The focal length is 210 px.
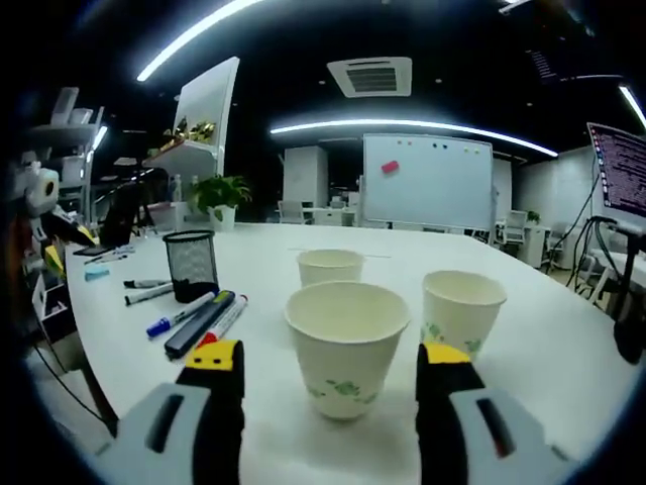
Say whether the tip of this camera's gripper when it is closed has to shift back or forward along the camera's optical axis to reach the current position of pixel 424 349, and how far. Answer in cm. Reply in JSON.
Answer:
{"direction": "back", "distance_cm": 3.8}

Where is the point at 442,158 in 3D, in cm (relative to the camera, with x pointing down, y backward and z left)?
(-53.9, -114.7, -70.4)

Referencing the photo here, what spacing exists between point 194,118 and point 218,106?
0.965ft

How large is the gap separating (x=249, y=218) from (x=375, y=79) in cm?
418.4

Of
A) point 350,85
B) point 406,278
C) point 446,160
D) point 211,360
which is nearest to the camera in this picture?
point 211,360

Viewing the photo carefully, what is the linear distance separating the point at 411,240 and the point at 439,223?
0.570 m

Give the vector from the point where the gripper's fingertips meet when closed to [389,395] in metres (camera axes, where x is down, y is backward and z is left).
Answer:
(0.063, -0.002, -0.033)

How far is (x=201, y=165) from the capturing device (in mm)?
1239

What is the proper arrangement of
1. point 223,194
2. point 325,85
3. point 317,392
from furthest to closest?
point 325,85
point 223,194
point 317,392

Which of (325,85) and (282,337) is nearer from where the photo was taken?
(282,337)

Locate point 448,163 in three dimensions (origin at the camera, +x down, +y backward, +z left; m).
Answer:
(-0.507, -1.140, -0.741)

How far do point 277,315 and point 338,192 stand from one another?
6.237 meters

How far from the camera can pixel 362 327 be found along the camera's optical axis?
5.68 inches

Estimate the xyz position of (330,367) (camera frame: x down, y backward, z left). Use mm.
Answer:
(60, -91, 1)

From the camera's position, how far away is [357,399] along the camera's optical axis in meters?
0.098

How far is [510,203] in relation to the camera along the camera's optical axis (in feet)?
14.224

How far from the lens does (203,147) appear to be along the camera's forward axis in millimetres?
1067

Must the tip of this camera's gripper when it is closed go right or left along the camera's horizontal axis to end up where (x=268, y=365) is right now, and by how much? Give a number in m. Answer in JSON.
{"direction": "left", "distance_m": 0.068}

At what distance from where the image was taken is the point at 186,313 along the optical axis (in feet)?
0.696

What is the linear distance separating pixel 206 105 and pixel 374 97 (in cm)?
264.4

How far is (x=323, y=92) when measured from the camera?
8.811 ft

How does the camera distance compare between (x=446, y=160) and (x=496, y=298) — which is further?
(x=446, y=160)

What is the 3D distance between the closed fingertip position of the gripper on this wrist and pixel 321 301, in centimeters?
2.8

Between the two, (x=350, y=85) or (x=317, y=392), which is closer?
(x=317, y=392)

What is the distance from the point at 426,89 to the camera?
90.77 inches

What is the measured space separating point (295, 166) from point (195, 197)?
17.227 ft

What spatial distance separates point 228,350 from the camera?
0.283 feet
